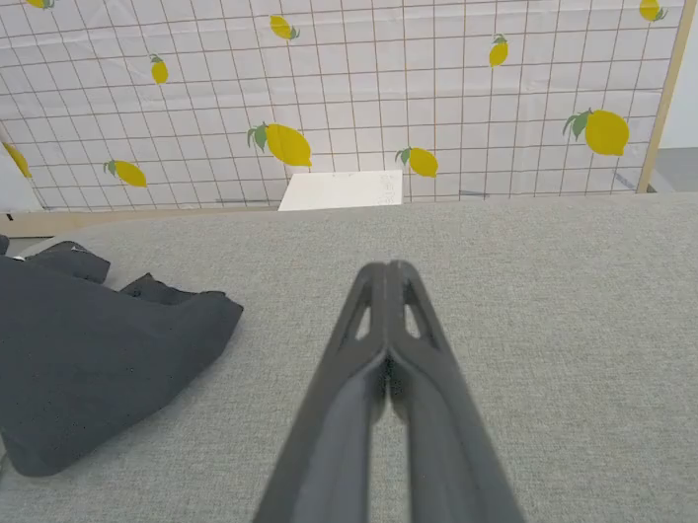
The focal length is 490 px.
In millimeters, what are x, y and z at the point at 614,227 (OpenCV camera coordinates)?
(205, -27, 362)

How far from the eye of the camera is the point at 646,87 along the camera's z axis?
79.0 cm

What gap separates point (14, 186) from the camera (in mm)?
1047

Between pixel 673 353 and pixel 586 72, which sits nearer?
pixel 673 353

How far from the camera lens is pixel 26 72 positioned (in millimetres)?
881

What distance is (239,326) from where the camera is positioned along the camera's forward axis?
1.034ft

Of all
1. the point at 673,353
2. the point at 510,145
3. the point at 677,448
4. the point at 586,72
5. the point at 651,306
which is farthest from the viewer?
the point at 510,145

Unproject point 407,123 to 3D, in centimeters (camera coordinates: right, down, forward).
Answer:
(10.8, -25.4, 87.3)

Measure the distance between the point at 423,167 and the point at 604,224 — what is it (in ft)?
1.906

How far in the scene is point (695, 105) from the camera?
0.975 m

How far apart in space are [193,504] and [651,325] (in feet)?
0.862

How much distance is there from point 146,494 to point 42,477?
5.9 centimetres

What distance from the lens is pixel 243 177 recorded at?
38.53 inches

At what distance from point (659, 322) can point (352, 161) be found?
72.0 cm

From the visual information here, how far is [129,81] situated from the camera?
874 mm

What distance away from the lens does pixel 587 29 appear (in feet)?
2.442

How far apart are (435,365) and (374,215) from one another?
0.342m

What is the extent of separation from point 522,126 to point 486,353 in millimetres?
699

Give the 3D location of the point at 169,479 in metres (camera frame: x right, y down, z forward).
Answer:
(-0.086, 0.104, 0.236)

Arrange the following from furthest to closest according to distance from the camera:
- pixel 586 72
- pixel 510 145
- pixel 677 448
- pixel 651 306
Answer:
pixel 510 145 > pixel 586 72 > pixel 651 306 > pixel 677 448

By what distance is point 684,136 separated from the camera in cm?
102.1

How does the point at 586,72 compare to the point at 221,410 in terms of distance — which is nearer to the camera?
the point at 221,410
